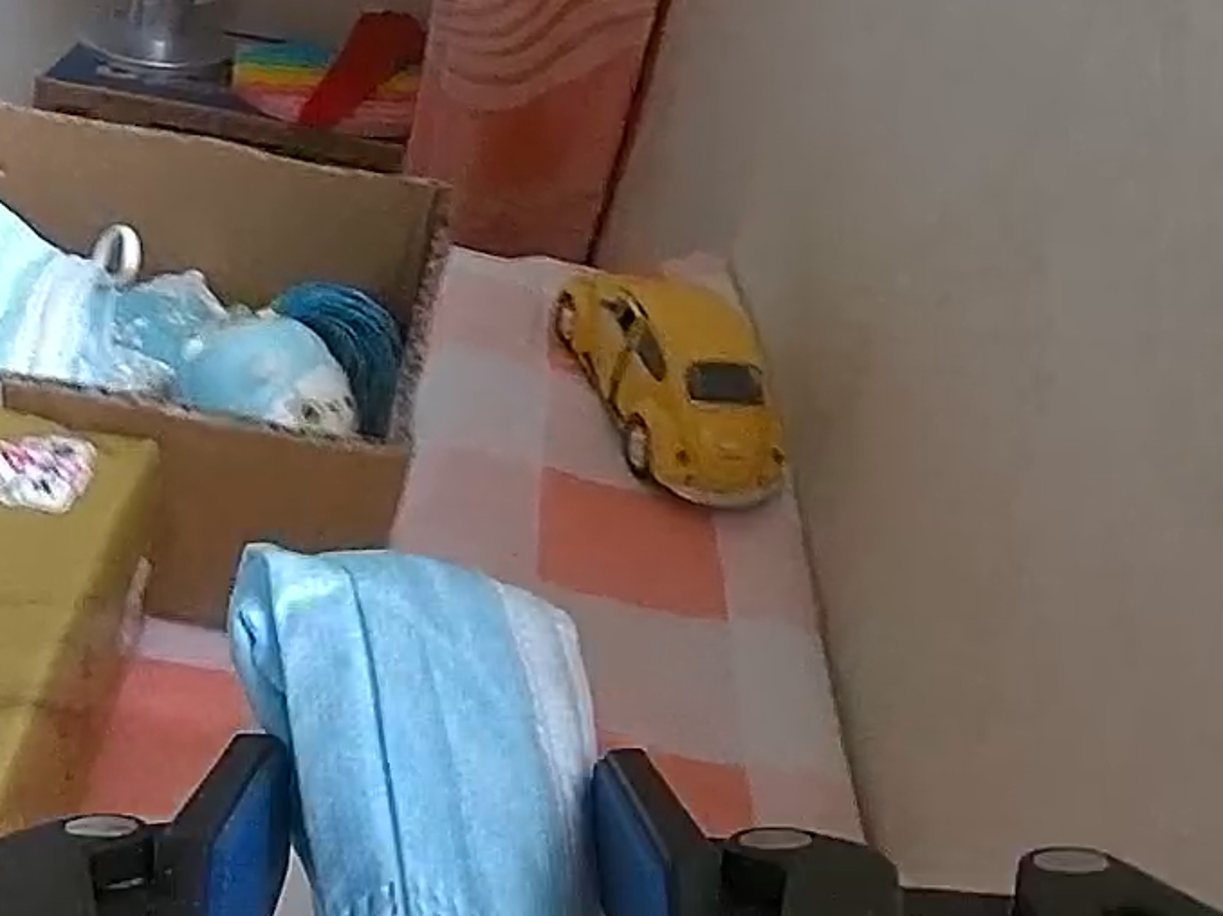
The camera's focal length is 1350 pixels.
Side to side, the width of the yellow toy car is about 5.3 cm.
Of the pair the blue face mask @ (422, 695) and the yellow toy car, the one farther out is the yellow toy car.
